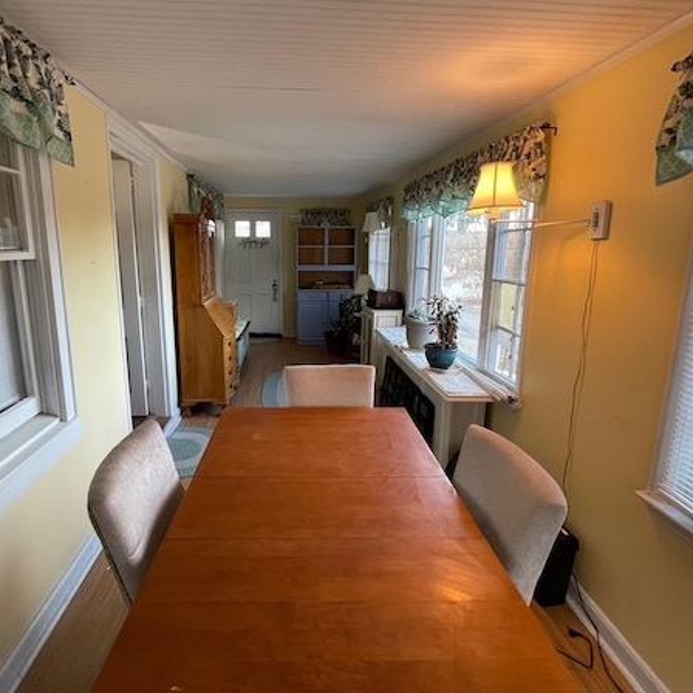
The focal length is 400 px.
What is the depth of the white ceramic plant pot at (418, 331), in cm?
312.9
